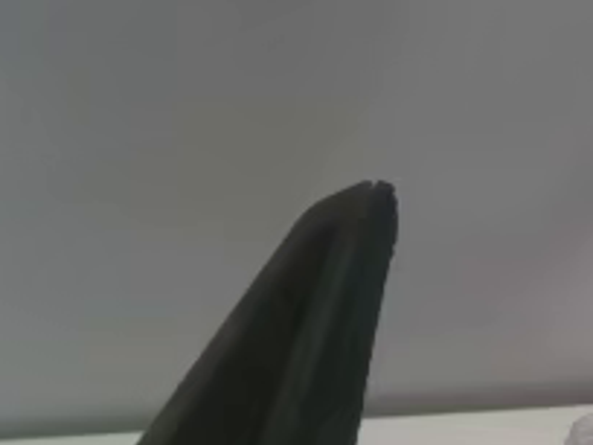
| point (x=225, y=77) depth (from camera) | 18.4 cm. |
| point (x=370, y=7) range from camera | 17.0 cm. |
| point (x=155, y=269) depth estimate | 22.7 cm. |
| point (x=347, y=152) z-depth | 19.6 cm. |
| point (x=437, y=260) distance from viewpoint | 21.9 cm. |
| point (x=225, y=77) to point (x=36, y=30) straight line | 3.2 cm. |
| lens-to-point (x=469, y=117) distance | 18.6 cm. |
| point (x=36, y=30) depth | 18.1 cm. |
